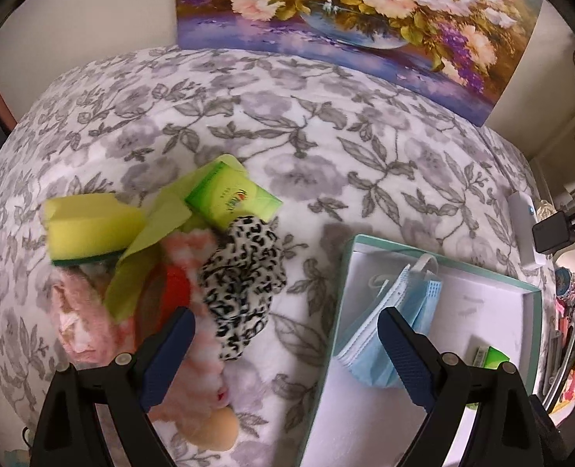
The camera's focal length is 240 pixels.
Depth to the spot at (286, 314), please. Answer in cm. 17.5 cm
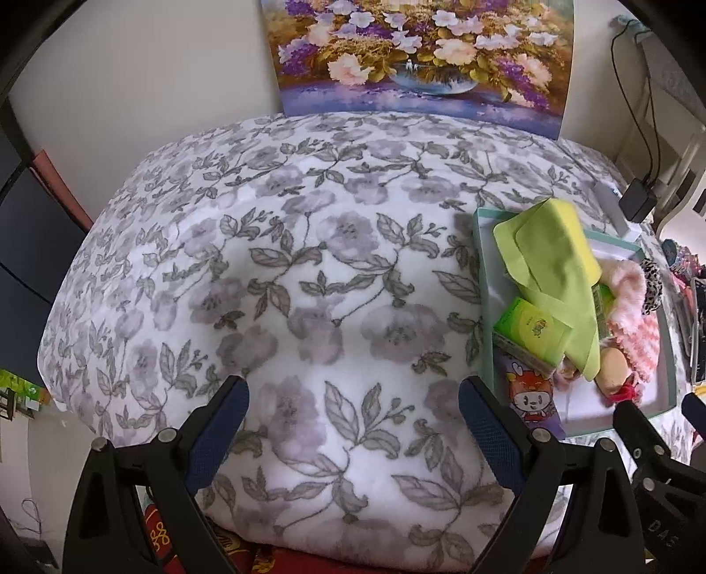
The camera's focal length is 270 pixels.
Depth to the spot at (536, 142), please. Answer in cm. 36.5 cm
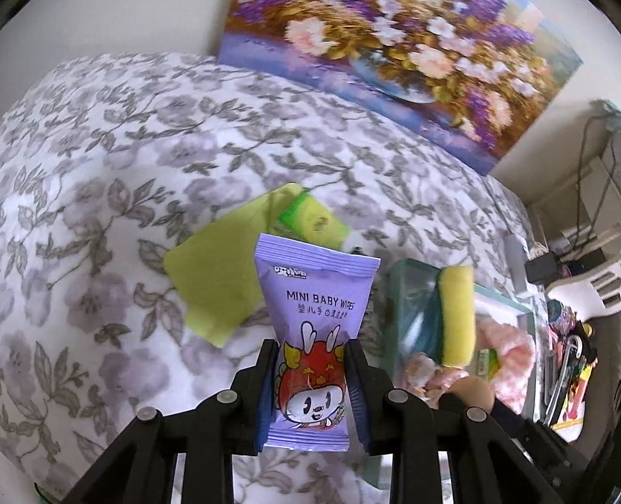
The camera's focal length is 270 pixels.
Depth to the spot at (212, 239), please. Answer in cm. 23.9 cm
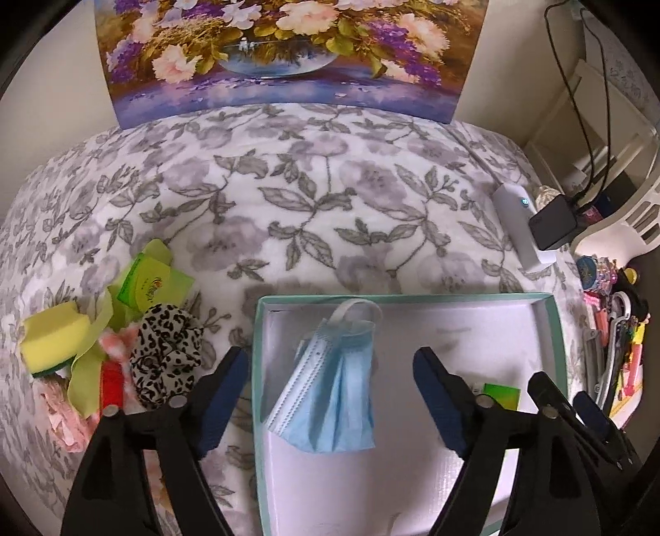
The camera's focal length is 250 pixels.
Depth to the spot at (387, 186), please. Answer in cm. 25.4 cm
